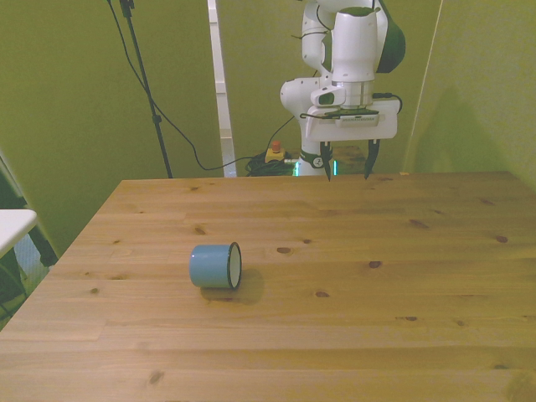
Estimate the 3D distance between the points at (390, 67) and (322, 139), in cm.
21.5
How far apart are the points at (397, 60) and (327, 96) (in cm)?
18.8
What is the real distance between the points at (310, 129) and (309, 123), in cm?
1.3
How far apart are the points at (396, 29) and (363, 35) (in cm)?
13.7
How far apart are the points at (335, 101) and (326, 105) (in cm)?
2.0
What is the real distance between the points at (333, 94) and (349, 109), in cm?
4.7
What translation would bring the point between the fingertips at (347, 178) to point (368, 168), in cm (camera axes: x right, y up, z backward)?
4.4, 2.1, 2.4
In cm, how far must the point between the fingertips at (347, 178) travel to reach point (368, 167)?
5.6
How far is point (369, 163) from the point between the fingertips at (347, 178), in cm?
6.2
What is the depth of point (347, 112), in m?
0.69
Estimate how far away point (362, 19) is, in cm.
60.1
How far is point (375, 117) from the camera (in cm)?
70.0
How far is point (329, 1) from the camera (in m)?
0.81
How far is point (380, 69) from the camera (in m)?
0.73
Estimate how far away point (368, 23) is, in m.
0.60
